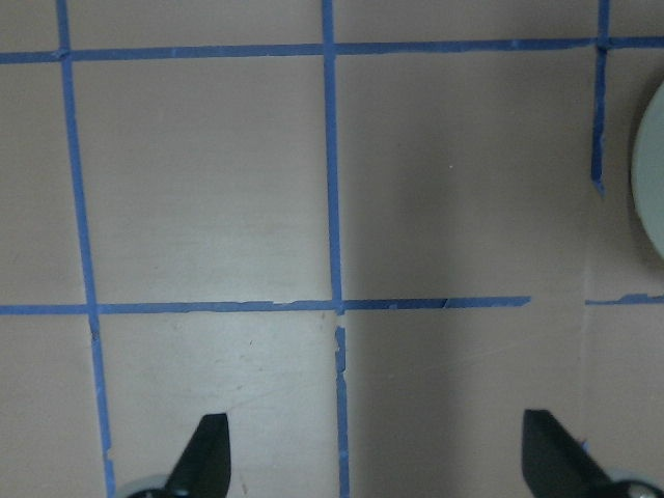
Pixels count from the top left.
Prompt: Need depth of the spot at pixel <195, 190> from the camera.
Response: Approximately 44.8 centimetres

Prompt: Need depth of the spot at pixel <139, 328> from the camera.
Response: Approximately 46.6 centimetres

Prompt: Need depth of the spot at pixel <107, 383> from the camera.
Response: Approximately 47.5 centimetres

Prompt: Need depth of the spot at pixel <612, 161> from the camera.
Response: Approximately 44.0 centimetres

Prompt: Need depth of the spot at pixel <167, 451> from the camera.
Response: Approximately 48.4 centimetres

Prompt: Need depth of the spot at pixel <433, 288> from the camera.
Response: Approximately 45.8 centimetres

